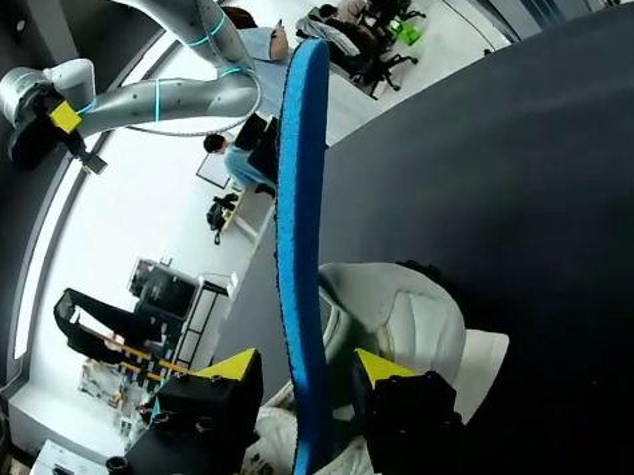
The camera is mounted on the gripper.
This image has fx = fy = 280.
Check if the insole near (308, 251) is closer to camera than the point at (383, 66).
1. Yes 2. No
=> 1
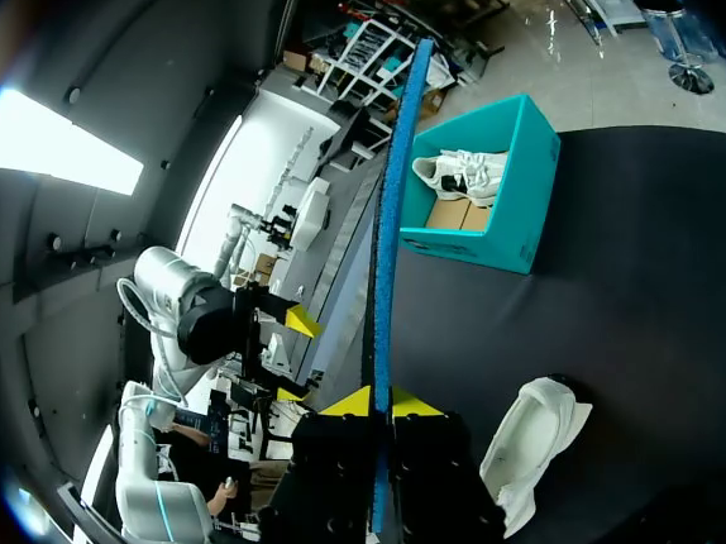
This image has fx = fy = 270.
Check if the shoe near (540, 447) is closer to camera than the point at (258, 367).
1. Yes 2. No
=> 1
